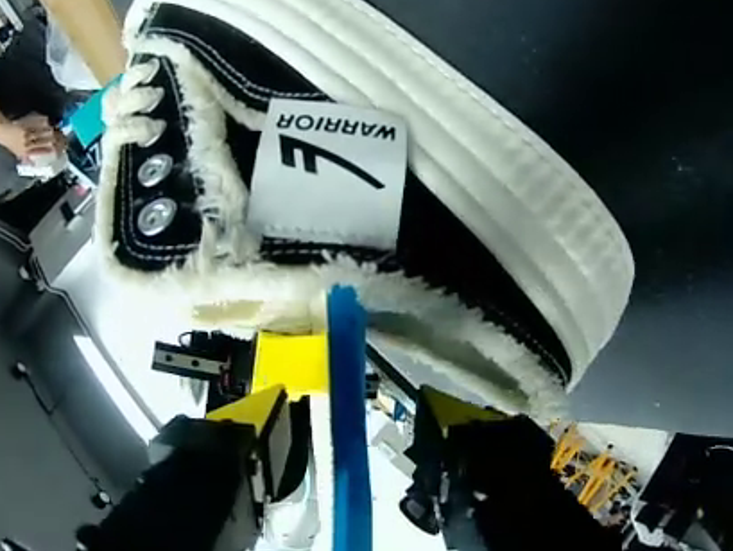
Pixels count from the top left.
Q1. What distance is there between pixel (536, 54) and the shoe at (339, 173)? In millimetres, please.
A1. 58 mm.

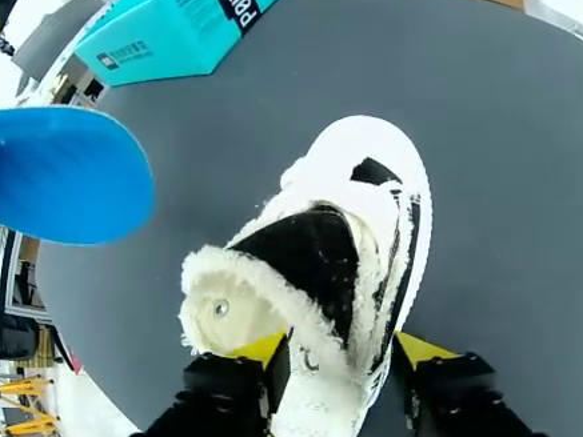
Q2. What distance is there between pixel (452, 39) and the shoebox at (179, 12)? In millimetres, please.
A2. 323 mm.

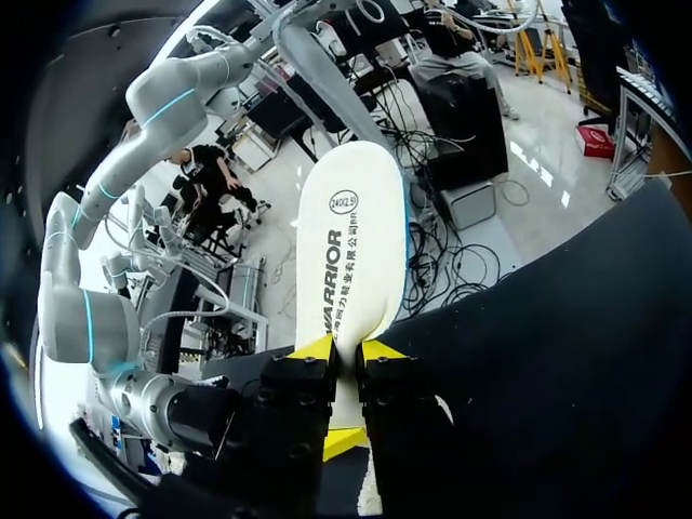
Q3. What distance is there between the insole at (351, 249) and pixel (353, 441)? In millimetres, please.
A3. 135 mm.

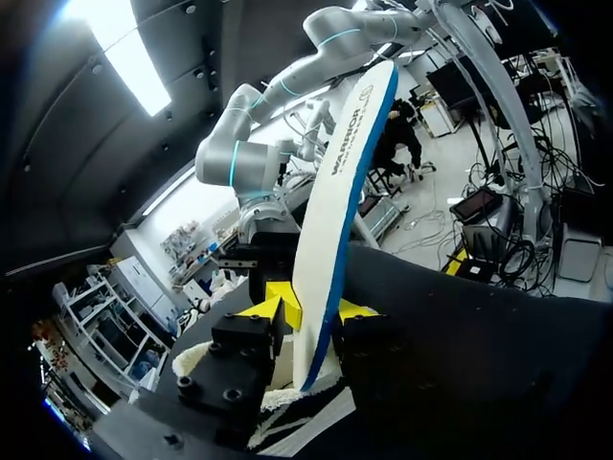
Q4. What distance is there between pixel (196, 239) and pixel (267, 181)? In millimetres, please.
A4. 4624 mm.

